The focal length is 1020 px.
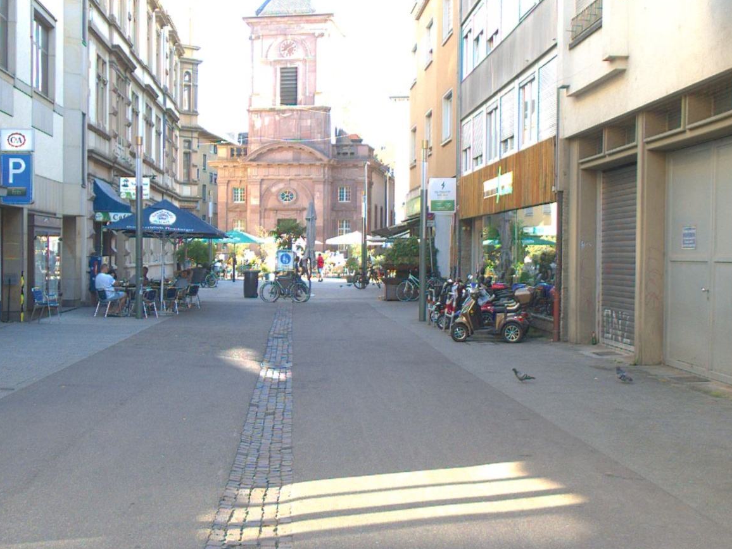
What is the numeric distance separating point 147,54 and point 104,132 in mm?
11219

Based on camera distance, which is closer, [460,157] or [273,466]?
[273,466]

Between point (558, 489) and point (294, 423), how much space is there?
3.67m

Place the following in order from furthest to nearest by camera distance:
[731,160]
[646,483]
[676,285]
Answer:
[676,285] > [731,160] > [646,483]

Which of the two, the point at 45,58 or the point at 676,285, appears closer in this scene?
the point at 676,285

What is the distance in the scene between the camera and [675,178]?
15539 millimetres

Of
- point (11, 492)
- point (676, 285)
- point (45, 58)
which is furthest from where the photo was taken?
point (45, 58)

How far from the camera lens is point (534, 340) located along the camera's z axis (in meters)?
20.1

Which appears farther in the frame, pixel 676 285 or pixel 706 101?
pixel 676 285

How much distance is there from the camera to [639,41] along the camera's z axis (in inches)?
614

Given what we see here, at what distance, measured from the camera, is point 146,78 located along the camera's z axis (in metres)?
42.8

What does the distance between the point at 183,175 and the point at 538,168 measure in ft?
125

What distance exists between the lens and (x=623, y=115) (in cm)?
1654

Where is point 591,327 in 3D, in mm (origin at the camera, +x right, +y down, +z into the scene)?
(4162, 937, 19307)

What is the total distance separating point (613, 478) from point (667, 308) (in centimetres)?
862

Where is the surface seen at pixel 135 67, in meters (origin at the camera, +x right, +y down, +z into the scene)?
(-8.63, -7.41, 37.79)

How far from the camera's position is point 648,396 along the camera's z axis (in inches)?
488

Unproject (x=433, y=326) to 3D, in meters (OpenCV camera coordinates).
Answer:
(1.55, 1.14, 23.84)

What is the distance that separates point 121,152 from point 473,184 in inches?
557

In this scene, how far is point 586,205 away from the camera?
19265mm

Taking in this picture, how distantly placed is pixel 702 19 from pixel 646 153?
2801mm

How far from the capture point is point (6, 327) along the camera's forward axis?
21796 millimetres

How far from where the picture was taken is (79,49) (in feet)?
90.7
